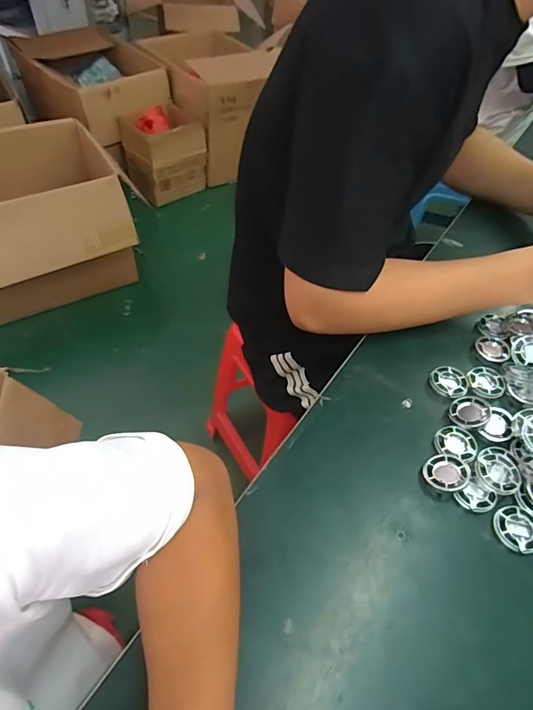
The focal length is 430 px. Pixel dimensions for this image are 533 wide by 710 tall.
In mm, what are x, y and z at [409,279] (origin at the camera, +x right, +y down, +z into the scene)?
(153, -80, 473)

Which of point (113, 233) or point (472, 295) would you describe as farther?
point (113, 233)

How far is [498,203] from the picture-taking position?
0.718 m

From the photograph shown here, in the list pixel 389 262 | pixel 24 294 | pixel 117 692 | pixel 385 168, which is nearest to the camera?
pixel 117 692

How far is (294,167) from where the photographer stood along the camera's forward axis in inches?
17.29

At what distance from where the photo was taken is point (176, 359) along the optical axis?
1.485m

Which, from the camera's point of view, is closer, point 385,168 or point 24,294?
point 385,168

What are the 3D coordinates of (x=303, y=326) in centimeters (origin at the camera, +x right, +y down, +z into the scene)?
(4.5, -3.3, 52.2)

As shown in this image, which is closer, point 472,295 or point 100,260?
point 472,295

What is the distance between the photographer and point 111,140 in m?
1.942

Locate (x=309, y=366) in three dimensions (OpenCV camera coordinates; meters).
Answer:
(0.068, 0.019, 0.677)

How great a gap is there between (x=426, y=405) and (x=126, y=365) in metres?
1.224

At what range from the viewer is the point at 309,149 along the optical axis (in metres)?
0.429

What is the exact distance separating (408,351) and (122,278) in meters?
1.233

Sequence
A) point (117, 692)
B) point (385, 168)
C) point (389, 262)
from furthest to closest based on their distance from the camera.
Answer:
point (389, 262) > point (385, 168) > point (117, 692)

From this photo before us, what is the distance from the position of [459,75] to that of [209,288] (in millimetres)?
1344

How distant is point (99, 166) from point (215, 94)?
0.773 metres

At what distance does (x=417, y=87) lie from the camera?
0.382 m

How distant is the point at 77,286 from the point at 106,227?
0.232m

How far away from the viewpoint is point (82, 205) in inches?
51.67

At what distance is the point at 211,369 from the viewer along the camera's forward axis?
1454 millimetres

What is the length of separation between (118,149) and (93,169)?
0.665m

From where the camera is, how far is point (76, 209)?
1.312 meters
